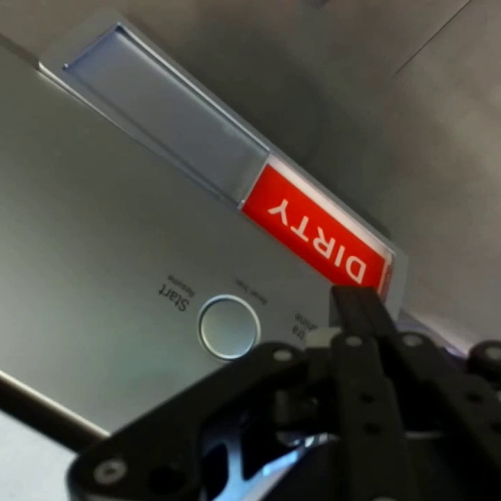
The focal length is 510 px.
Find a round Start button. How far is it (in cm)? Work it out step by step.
Pixel: (229, 328)
Endpoints: (203, 346), (251, 306)
Size in the image = √((251 - 203)² + (346 - 306)²) = 62 px
Real size ≈ 2.3 cm
Distance = focal length × real size / size in the image = 510 × 2.3 / 62 = 18.9 cm
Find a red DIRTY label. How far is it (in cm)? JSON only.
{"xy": [313, 227], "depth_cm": 22.7}
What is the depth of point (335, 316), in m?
0.154
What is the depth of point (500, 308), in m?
1.051
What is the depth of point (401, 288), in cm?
23.6
